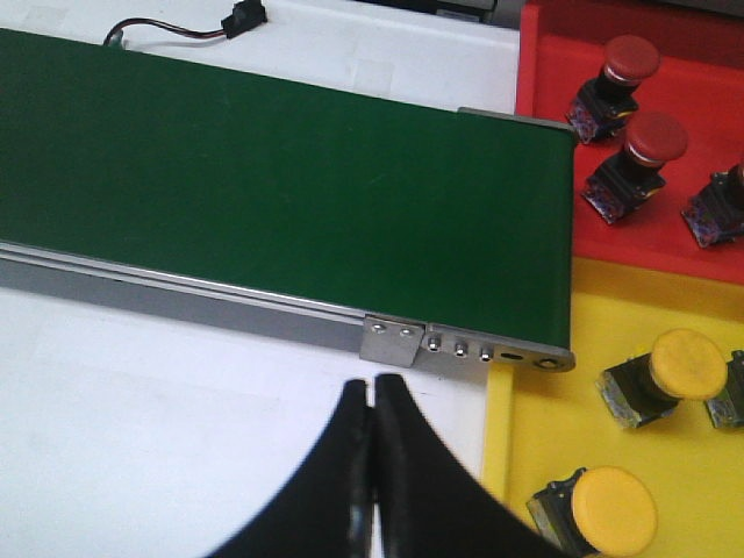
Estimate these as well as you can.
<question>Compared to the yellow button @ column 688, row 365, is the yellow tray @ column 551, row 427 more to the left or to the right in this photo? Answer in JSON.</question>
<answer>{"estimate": "left"}</answer>
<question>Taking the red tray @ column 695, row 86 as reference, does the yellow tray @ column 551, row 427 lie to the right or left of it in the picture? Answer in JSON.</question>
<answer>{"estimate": "left"}</answer>
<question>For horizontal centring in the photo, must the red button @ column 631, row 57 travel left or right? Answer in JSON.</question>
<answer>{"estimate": "left"}</answer>
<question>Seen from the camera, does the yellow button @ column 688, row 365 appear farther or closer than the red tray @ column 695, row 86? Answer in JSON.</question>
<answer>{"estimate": "closer"}</answer>
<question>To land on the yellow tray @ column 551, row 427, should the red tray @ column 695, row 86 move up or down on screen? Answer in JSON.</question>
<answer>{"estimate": "down"}</answer>
